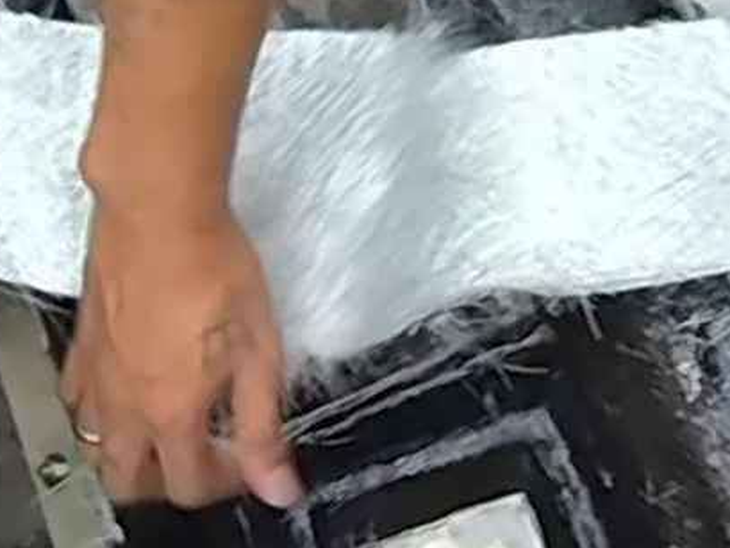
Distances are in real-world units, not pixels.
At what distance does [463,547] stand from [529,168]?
197 millimetres

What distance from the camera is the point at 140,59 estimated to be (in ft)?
1.217

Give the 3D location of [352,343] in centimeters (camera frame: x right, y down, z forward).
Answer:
(-0.5, 3.0, 48.9)

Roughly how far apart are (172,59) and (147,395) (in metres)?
0.143

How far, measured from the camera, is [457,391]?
2.053ft

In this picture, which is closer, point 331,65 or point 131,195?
point 131,195

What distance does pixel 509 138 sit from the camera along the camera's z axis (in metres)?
0.607

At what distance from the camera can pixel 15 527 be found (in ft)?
2.842

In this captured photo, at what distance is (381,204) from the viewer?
0.475 m

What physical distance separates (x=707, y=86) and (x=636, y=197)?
7.4 centimetres

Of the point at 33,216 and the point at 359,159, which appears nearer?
the point at 359,159

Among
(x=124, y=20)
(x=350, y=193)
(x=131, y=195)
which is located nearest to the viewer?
(x=124, y=20)

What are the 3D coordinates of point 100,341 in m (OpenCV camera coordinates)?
(-0.107, 0.027, 0.455)

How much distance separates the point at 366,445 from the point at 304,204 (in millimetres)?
176

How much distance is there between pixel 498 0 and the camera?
2.346 ft

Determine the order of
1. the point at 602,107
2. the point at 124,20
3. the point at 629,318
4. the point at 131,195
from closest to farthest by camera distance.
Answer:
1. the point at 124,20
2. the point at 131,195
3. the point at 602,107
4. the point at 629,318

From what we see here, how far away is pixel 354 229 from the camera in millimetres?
481

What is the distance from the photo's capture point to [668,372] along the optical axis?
2.170 ft

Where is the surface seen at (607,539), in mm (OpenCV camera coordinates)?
(119, 131, 570)

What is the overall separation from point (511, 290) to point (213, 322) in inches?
7.86

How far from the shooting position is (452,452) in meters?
0.590

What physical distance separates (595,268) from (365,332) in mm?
151

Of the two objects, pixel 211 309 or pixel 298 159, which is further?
pixel 298 159
